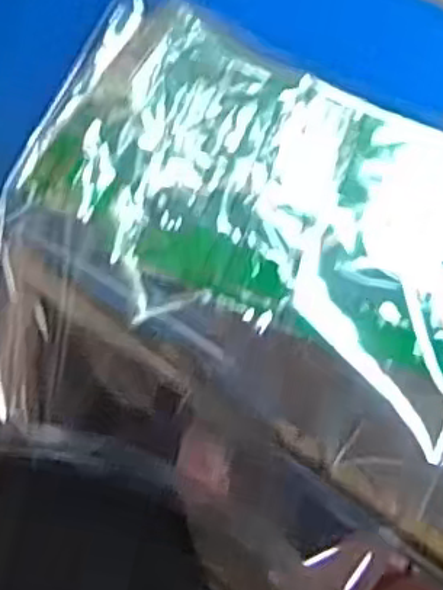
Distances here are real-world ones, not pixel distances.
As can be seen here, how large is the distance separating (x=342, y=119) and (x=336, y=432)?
18.1 cm

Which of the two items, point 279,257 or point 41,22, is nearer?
point 279,257

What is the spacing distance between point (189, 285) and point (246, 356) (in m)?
0.053

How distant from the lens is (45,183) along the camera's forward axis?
0.492m

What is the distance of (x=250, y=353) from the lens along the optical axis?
18.75 inches

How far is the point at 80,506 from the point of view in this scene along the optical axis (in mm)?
615

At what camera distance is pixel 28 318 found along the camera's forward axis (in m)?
0.485

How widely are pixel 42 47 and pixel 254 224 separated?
24.8cm

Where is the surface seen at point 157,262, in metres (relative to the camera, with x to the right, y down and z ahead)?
(-0.037, -0.019, 0.480)

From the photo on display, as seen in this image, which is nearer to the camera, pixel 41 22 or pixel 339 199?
pixel 339 199

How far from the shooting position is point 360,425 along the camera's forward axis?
1.519 feet

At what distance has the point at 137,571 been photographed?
0.608 meters

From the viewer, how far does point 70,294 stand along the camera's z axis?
0.484 m

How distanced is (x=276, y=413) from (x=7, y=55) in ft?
1.104

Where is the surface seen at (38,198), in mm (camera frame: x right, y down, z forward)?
(-109, -58, 489)

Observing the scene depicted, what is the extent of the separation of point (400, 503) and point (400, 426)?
4.0 cm

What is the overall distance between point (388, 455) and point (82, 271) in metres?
0.203

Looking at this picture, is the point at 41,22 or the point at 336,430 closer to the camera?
the point at 336,430

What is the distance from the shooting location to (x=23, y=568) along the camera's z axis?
0.600m

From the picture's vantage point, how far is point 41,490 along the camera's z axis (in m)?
0.614

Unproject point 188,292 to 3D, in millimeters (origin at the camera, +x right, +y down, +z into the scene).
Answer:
(-19, -2, 479)
